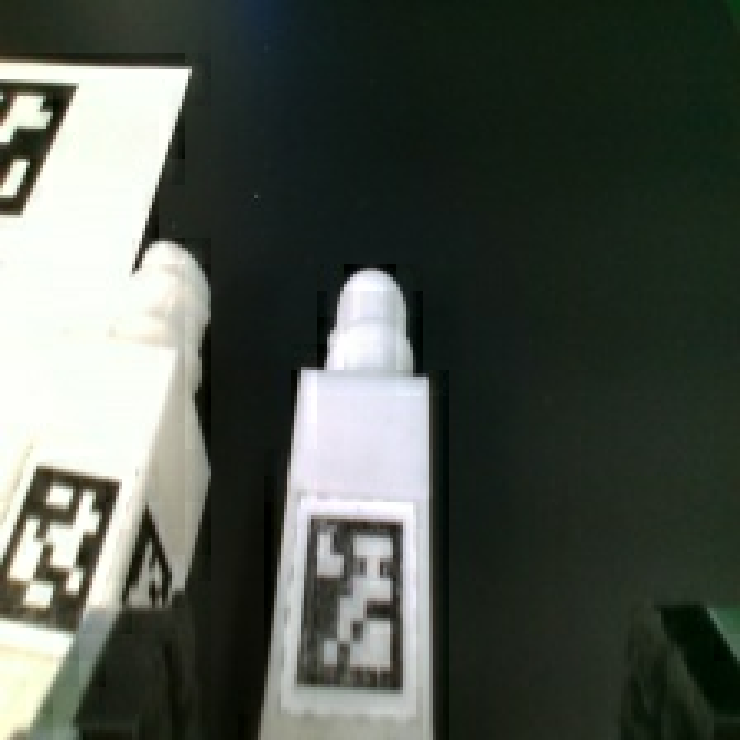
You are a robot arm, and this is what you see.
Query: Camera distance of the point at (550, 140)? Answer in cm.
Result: 20.0 cm.
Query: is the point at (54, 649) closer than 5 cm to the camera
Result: Nope.
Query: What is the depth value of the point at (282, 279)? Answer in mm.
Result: 173 mm.
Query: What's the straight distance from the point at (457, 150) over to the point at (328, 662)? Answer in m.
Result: 0.135 m.
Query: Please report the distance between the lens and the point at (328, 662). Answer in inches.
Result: 3.7 in.
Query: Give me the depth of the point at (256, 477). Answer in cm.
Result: 14.4 cm.
